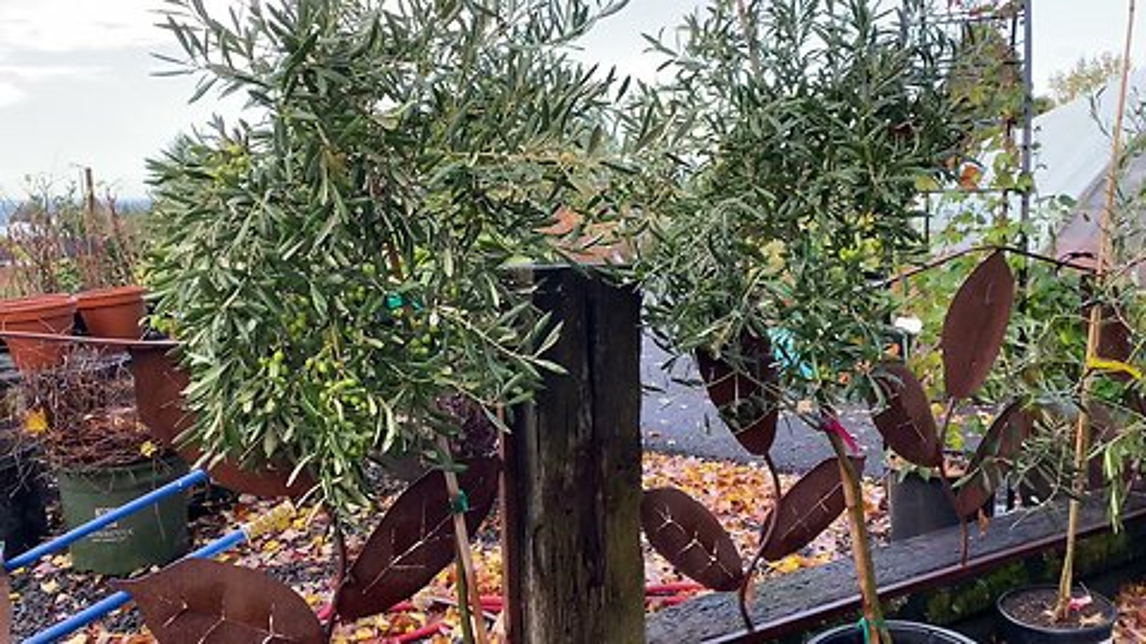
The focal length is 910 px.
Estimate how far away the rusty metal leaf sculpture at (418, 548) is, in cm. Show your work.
Edge pixels: (484, 456), (350, 621)
Actual span ≈ 26.1 cm
Span in pixels = √((484 - 350)² + (621 - 456)²) = 213 px
Distance = focal length · actual span / span in pixels = 910 · 26.1 / 213 = 111.5 cm
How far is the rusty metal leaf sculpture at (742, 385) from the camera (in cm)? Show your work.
Edge pixels: (710, 352), (750, 453)
Actual span ≈ 15.1 cm
Span in pixels = √((750 - 710)² + (453 - 352)²) = 109 px
Distance = focal length · actual span / span in pixels = 910 · 15.1 / 109 = 126.1 cm
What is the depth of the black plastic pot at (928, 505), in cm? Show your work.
Edge pixels: (915, 471), (915, 536)
Actual span ≈ 17.3 cm
Span in pixels = 536 - 471 = 65 px
Distance = focal length · actual span / span in pixels = 910 · 17.3 / 65 = 242.2 cm
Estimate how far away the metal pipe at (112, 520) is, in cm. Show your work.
Edge pixels: (3, 569), (205, 472)
Actual span ≈ 40.1 cm
Span in pixels = √((205 - 3)² + (569 - 472)²) = 224 px
Distance = focal length · actual span / span in pixels = 910 · 40.1 / 224 = 162.9 cm
